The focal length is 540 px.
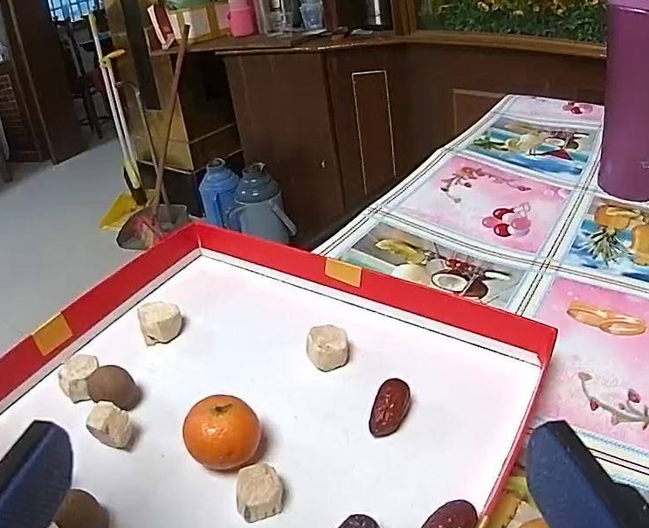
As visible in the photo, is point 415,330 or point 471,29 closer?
point 415,330

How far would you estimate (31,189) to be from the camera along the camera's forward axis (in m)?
3.004

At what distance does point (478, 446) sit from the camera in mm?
239

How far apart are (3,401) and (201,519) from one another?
0.151m

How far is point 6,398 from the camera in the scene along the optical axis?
271 millimetres

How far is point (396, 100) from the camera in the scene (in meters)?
1.534

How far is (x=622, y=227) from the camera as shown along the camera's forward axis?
39.7 cm

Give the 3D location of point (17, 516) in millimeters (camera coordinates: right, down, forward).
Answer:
(-53, 44, 75)

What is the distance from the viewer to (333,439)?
9.82 inches

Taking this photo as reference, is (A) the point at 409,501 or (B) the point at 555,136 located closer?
(A) the point at 409,501

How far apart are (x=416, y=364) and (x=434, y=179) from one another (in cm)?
24.2

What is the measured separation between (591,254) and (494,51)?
1103 millimetres

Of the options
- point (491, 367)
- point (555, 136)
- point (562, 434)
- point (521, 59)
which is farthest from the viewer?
point (521, 59)

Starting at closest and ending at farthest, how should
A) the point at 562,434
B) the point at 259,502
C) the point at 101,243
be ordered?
the point at 562,434 < the point at 259,502 < the point at 101,243

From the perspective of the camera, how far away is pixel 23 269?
2.101 m

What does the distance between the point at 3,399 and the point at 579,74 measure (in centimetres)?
134.8

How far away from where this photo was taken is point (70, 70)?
11.366ft

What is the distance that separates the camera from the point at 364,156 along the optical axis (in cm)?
163.0

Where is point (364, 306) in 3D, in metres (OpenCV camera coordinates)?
(0.025, 0.026, 0.330)

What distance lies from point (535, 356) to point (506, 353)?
1.8cm

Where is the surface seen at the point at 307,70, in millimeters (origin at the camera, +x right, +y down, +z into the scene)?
(-44, -564, 1499)

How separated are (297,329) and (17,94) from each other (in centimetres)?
379.3
